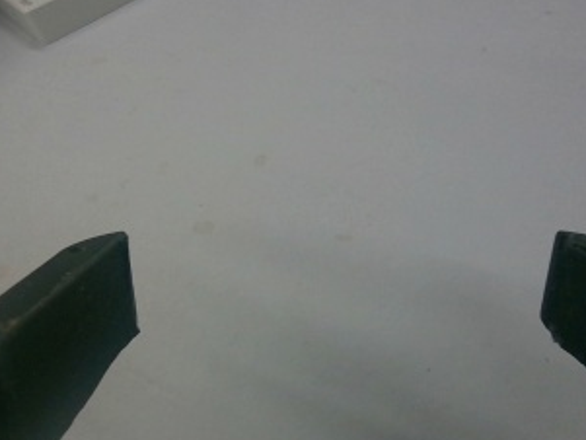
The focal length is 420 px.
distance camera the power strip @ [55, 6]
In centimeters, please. 29.1 cm
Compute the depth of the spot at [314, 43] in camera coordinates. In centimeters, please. 25.3 cm
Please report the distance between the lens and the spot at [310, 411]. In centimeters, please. 12.7 cm
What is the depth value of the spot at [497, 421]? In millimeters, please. 118 mm
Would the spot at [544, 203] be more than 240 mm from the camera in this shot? No
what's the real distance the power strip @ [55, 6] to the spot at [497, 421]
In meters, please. 0.348 m
